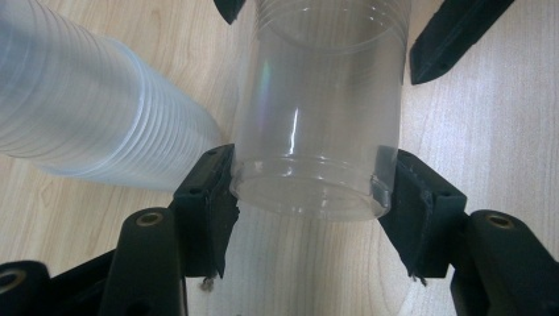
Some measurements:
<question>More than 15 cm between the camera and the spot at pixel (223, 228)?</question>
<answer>No.</answer>
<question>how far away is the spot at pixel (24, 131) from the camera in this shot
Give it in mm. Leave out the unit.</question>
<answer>102</answer>
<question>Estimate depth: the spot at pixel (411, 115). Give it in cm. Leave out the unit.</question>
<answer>19.5</answer>
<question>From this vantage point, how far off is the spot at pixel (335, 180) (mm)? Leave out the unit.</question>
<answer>76</answer>
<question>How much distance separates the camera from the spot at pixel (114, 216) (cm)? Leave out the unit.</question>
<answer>22.4</answer>
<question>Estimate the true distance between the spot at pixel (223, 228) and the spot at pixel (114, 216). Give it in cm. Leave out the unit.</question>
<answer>17.9</answer>
